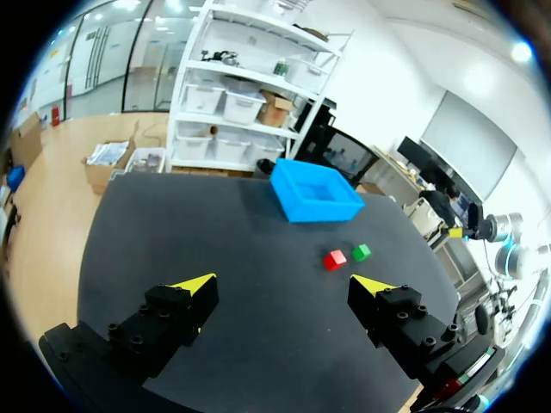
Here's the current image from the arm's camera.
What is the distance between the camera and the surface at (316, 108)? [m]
1.374
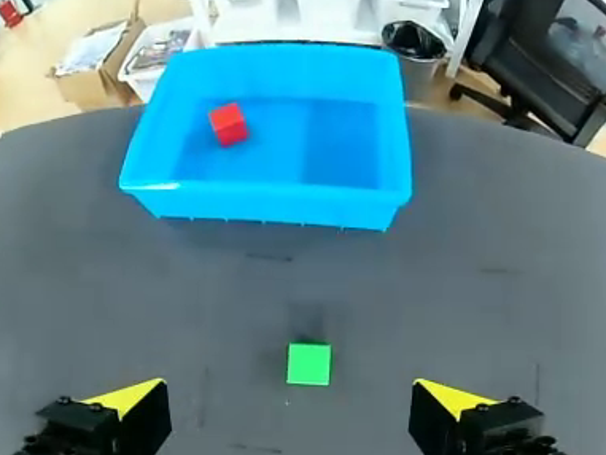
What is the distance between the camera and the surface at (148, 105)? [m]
0.274
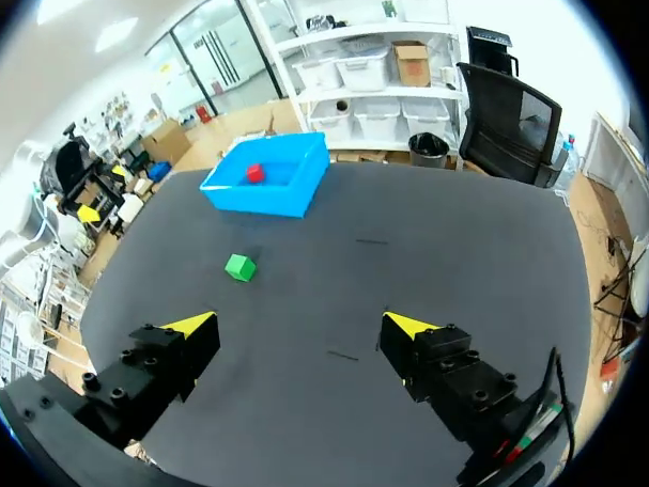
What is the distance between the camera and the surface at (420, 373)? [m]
0.070
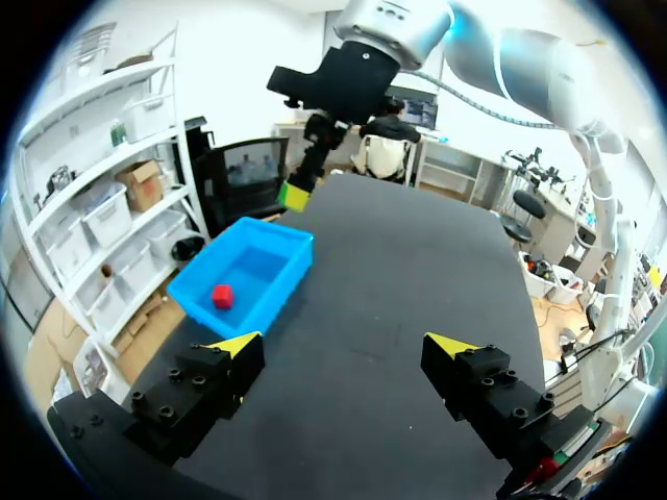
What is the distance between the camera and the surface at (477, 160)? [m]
2.309
